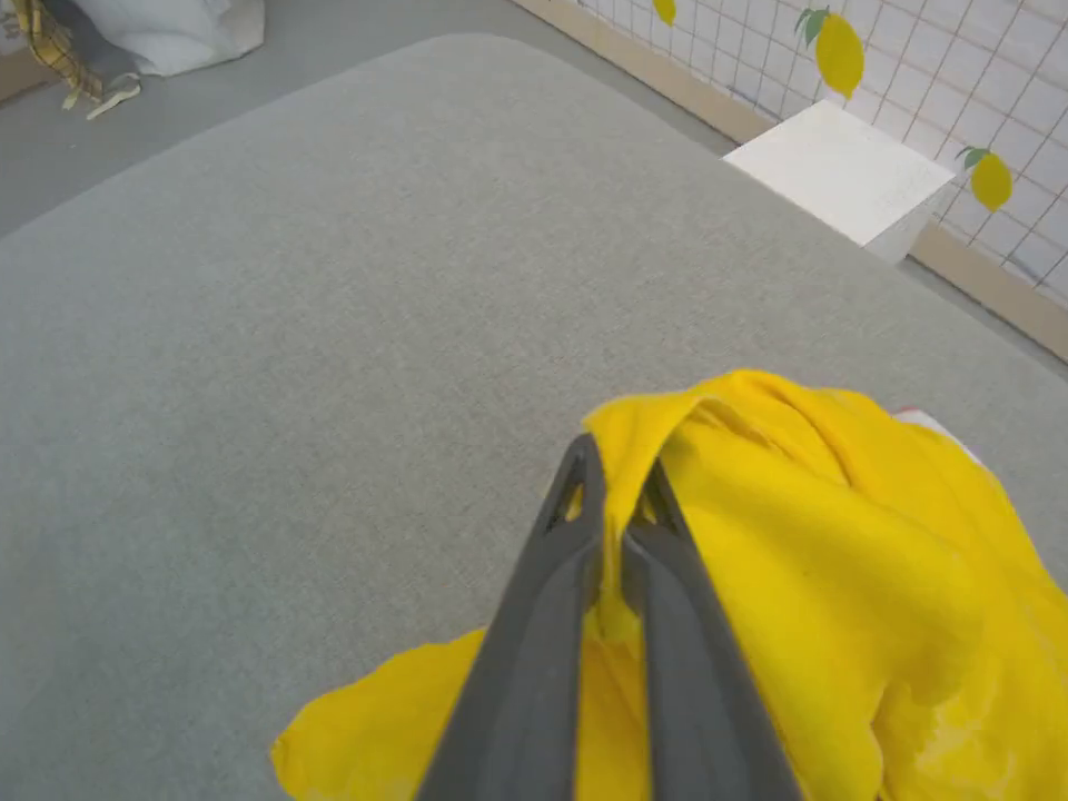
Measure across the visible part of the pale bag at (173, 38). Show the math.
Physical span ≈ 30.0 cm
Edges: (105, 38), (264, 38)
Span in the image = 264 - 105 = 159 px
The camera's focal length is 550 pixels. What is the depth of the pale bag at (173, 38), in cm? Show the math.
Distance from the camera = focal length * physical span / span in the image = 550 * 30.0 / 159 = 103.8 cm
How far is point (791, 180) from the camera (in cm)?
68.4
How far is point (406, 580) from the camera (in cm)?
22.4
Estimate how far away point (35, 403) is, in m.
0.284
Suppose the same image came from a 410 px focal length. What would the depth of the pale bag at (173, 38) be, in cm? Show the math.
Distance from the camera = focal length * physical span / span in the image = 410 * 30.0 / 159 = 77.4 cm
